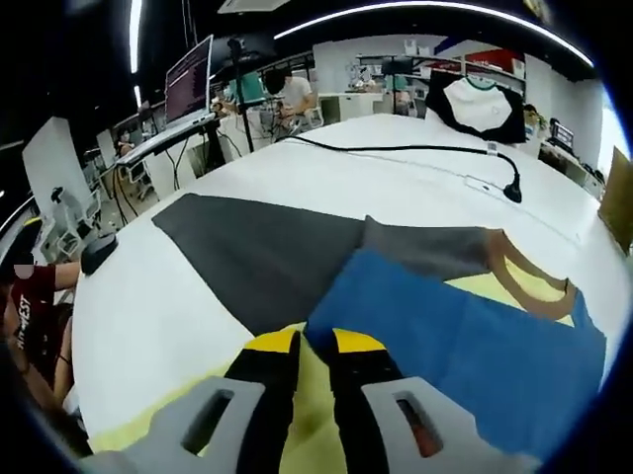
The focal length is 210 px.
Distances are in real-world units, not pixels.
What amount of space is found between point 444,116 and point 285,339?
93.9 centimetres

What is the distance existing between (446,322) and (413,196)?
0.169 m

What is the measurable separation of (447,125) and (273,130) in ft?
5.357

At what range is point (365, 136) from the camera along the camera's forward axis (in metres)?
0.461

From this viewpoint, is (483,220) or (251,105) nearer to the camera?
(483,220)

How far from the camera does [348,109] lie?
278.9cm

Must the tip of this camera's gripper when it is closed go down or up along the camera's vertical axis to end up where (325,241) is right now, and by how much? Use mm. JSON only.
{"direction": "up", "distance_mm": 51}

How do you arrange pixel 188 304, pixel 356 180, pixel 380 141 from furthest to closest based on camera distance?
1. pixel 380 141
2. pixel 356 180
3. pixel 188 304

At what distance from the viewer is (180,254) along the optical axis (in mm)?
203

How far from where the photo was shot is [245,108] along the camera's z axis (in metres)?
1.410

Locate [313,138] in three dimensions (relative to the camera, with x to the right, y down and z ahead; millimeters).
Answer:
(-2, -248, 490)

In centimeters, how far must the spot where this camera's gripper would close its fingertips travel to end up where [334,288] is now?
2.3

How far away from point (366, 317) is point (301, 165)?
0.946 feet

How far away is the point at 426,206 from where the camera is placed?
21.5 cm

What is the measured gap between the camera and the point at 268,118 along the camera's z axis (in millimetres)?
1781

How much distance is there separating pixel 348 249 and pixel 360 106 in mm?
3276

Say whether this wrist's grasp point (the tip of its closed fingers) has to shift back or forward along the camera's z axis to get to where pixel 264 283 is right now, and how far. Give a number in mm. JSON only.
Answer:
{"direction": "forward", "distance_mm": 31}

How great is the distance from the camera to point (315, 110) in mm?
1992

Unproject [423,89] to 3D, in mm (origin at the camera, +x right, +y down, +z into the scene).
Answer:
(2508, -3365, 3388)

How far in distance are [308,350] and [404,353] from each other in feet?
0.190

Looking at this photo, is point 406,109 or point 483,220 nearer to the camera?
point 483,220

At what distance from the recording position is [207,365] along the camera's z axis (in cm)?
10.9

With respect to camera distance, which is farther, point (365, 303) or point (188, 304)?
point (188, 304)

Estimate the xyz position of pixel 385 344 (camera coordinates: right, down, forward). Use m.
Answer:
(0.043, 0.065, 0.108)

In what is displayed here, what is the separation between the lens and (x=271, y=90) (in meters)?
1.727

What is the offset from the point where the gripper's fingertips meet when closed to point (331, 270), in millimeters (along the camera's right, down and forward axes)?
(3, -29, 34)

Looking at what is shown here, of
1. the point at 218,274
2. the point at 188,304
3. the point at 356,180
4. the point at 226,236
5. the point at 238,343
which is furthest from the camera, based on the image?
the point at 356,180
